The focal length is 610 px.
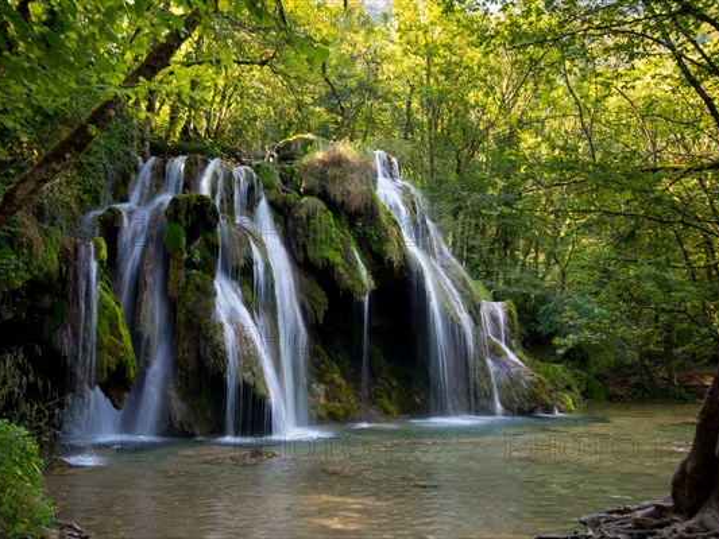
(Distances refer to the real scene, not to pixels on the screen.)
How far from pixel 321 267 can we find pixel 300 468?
746cm

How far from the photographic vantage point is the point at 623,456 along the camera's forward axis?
10.2 meters

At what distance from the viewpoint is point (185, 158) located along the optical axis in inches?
605

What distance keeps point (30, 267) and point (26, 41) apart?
570 cm

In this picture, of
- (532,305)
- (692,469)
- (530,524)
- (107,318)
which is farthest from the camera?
(532,305)

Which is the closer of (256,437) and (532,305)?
(256,437)

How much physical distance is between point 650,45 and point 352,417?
11.3 m

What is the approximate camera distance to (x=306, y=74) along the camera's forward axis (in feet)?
18.9

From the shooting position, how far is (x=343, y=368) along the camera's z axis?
16.2m

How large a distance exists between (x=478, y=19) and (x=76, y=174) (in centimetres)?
884

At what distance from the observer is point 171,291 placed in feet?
40.3

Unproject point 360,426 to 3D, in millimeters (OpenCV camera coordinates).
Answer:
(32, 3649, 14071)

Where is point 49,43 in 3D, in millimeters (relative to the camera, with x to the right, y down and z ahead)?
(-1886, -1374, 3707)

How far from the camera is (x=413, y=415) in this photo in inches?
654

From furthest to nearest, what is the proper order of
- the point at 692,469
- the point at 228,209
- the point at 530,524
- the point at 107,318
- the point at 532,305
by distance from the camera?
the point at 532,305 > the point at 228,209 > the point at 107,318 > the point at 530,524 > the point at 692,469

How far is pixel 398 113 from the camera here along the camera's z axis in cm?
2960

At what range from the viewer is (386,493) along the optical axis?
710cm

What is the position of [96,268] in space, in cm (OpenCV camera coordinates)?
(-443, -1, 1026)

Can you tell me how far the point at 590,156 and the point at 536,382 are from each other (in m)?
13.0

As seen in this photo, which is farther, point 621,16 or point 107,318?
point 107,318

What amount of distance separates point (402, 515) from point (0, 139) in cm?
792

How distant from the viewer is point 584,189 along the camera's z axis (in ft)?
19.8

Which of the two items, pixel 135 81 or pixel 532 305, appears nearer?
pixel 135 81
